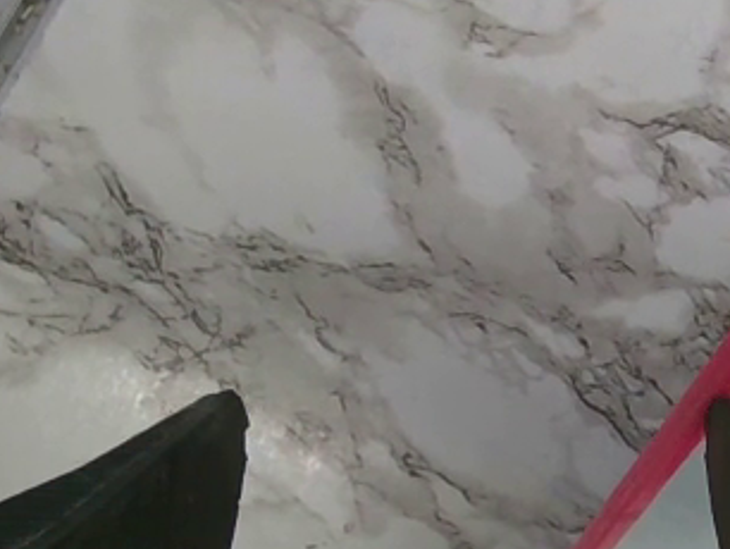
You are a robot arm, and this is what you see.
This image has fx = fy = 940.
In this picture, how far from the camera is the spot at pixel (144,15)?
Its depth is about 359 mm.
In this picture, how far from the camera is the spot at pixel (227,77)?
Its depth is about 357 mm.
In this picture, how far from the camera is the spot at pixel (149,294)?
Its depth is about 336 mm.
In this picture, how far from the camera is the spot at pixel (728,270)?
Its depth is about 362 mm.
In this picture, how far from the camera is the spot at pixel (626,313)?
Its depth is about 353 mm.
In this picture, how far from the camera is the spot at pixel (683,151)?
Its depth is about 372 mm.
